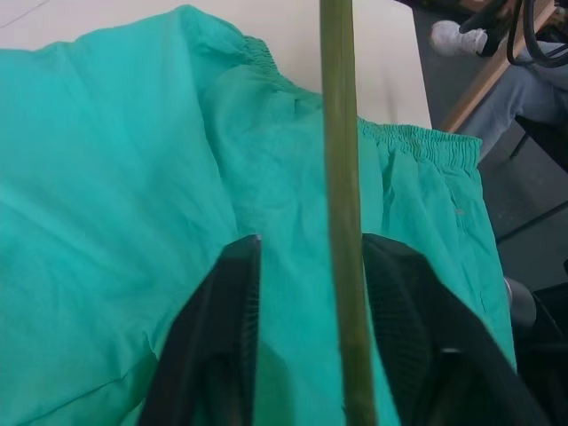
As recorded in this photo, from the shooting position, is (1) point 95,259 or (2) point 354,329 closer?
(2) point 354,329

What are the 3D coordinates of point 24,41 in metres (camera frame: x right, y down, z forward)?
(-0.210, -0.141, 0.278)

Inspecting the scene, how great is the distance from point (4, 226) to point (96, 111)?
0.09 metres

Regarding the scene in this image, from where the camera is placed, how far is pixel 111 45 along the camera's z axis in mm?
258

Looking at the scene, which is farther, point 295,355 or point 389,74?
point 389,74

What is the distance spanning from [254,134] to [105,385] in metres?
0.16

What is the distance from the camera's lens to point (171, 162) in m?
0.20

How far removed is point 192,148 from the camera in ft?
0.67

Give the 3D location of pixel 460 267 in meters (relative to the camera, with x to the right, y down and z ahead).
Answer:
(0.112, 0.033, 0.224)

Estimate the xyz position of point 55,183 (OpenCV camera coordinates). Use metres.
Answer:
(-0.118, -0.017, 0.178)

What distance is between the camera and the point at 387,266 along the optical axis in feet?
0.26

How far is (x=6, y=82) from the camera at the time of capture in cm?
21.8

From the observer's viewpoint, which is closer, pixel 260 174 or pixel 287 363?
pixel 287 363

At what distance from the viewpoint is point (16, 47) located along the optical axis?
27.0 centimetres

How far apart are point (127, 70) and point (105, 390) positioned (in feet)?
0.68

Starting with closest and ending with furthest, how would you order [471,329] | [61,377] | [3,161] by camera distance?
[471,329] → [61,377] → [3,161]

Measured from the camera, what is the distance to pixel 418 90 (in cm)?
39.4

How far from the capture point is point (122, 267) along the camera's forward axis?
16.1 cm

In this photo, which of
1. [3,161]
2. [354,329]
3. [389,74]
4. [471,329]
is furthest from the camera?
[389,74]

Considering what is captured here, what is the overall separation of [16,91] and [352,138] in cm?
22.9

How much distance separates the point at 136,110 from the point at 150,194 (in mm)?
73

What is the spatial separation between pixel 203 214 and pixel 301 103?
0.13 metres

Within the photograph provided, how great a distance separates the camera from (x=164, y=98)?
0.742 ft
